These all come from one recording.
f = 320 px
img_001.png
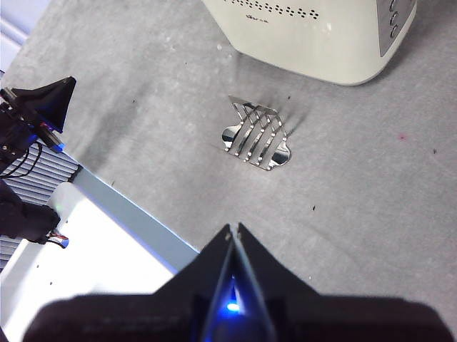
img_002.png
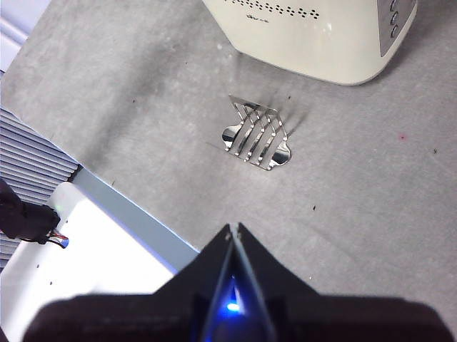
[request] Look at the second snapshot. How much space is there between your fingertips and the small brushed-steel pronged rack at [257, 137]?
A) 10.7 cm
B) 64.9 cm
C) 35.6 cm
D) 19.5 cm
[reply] C) 35.6 cm
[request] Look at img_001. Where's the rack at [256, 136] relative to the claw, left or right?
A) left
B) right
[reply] B) right
